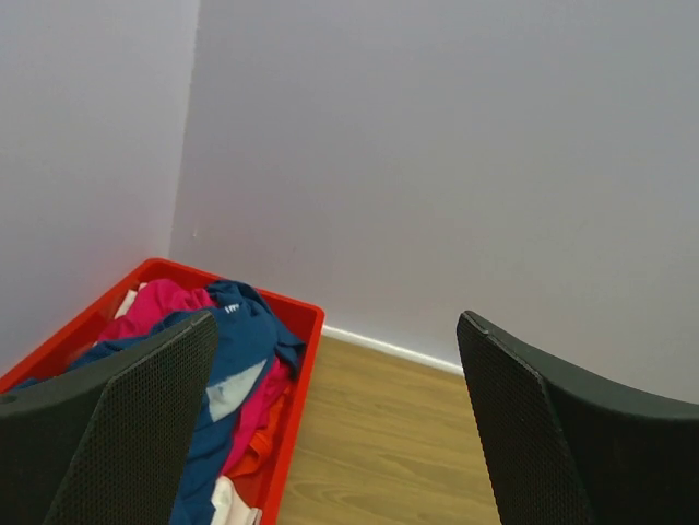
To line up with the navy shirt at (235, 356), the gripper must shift left.
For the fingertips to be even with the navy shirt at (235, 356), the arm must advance 0.16 m.
